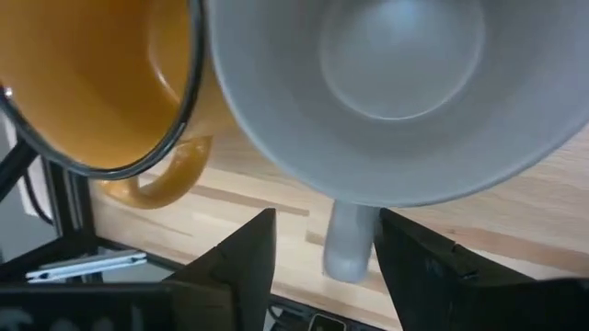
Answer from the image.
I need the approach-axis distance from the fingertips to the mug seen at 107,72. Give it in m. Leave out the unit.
0.071
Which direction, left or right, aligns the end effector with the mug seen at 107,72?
left
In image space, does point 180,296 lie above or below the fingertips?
below
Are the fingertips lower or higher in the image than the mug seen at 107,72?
lower
